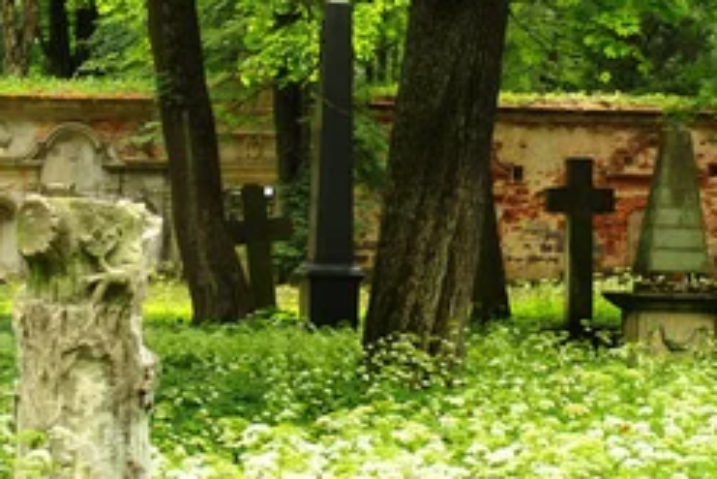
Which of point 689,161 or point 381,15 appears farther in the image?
point 381,15

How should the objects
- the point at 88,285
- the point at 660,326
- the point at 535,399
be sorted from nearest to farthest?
the point at 88,285 < the point at 535,399 < the point at 660,326

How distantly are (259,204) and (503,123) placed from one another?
13.4 m

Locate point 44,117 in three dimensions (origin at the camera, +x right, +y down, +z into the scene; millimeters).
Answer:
(-5100, -1988, 34617)

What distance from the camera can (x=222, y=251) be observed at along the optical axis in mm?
19296

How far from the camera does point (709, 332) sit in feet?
57.0

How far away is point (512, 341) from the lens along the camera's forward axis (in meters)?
18.0

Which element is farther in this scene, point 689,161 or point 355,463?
point 689,161

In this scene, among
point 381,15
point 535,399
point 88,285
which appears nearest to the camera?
point 88,285

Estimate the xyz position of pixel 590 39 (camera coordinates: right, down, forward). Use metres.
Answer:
(2.47, -2.13, 22.39)

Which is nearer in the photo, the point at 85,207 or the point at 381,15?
the point at 85,207

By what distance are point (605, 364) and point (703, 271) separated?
130 inches

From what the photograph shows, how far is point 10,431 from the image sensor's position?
377 inches

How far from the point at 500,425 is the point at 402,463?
1.77m

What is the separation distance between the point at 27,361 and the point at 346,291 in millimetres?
10335

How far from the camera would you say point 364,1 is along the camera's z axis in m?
24.1

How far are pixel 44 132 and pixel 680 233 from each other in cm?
1896

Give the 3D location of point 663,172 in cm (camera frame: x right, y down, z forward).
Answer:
(253, -55, 1743)

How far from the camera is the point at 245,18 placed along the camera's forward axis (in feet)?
89.5

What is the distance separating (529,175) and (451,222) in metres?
21.0

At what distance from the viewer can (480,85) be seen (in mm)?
14216

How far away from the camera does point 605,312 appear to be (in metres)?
22.9

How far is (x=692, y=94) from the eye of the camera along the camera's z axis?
20.6 metres
